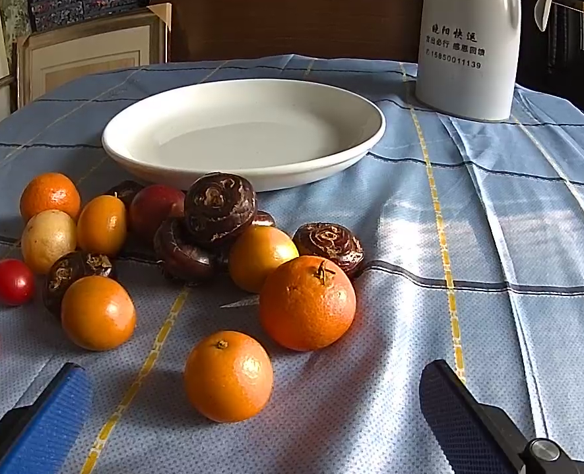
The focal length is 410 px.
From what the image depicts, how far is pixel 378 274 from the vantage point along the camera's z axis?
0.741ft

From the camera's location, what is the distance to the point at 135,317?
0.191 meters

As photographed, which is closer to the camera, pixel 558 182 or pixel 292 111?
pixel 558 182

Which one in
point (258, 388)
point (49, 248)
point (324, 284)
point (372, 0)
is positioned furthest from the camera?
point (372, 0)

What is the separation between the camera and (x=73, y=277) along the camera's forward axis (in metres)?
0.204

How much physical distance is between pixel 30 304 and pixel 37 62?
1.449m

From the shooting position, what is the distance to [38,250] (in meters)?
0.218

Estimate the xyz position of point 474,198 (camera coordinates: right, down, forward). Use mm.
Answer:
(150, -32, 311)

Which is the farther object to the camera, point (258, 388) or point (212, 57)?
point (212, 57)

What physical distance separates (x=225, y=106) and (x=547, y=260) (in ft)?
1.205

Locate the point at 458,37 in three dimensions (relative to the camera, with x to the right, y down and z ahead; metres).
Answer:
(0.208, -0.243, 0.426)

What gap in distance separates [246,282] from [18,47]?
63.50 inches

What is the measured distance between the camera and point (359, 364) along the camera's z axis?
0.590ft

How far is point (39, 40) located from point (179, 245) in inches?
59.98

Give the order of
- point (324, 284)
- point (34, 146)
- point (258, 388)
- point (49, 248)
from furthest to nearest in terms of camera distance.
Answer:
1. point (34, 146)
2. point (49, 248)
3. point (324, 284)
4. point (258, 388)

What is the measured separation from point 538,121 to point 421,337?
17.75 inches

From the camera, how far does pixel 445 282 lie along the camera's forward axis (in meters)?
0.232

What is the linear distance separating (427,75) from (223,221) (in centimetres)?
41.3

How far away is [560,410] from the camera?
15.4 centimetres

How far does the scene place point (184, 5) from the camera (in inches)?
45.64

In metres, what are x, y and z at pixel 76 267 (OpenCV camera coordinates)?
(-0.123, 0.017, 0.209)

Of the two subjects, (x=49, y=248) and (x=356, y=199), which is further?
(x=356, y=199)

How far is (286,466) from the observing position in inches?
5.55
